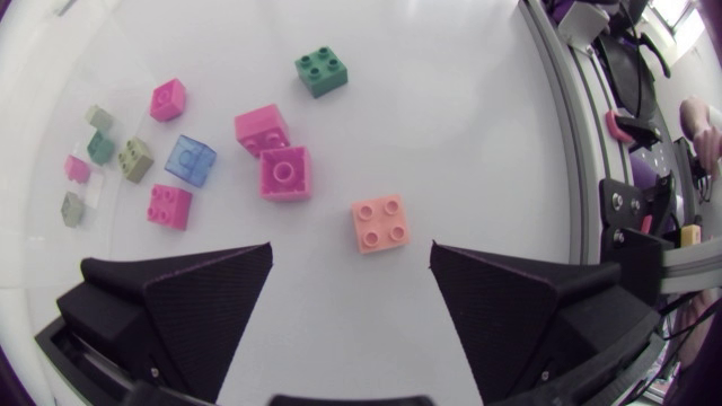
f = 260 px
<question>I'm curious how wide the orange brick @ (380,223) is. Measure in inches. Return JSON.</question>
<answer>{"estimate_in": 1.2}</answer>
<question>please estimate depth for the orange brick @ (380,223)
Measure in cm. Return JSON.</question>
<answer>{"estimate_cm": 15.2}</answer>
